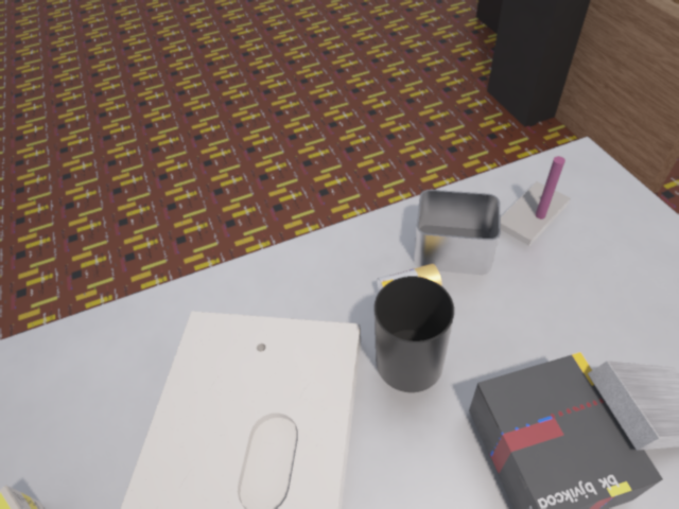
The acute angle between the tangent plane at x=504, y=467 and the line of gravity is 0 degrees.
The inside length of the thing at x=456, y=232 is 67 millimetres.
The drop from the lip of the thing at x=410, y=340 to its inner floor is 73 millimetres.
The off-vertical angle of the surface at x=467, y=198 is 1 degree.
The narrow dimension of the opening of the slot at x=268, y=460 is 34 millimetres.
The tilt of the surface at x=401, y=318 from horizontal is 90 degrees.
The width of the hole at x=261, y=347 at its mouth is 8 millimetres.
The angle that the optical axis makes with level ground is 51 degrees.
